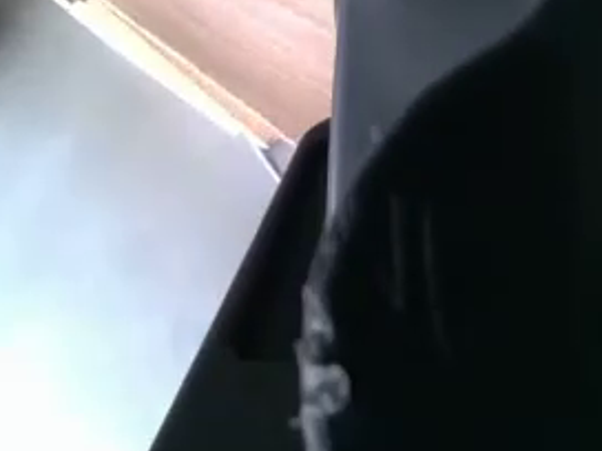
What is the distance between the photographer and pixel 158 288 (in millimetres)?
1551

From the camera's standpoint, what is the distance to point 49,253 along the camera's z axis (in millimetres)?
1736

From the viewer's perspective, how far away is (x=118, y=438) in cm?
145.9

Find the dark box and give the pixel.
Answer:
(426,45)

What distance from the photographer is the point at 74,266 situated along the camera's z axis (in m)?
1.683

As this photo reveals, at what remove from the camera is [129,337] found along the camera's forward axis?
1.535m

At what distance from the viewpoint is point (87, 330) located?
1.596 m

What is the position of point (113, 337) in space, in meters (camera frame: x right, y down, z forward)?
(-0.369, 0.223, 1.554)

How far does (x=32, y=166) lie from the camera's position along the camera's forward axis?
188.7cm

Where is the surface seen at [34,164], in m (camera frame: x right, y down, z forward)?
(-0.646, -0.156, 1.887)

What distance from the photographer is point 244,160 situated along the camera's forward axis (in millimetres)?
1571
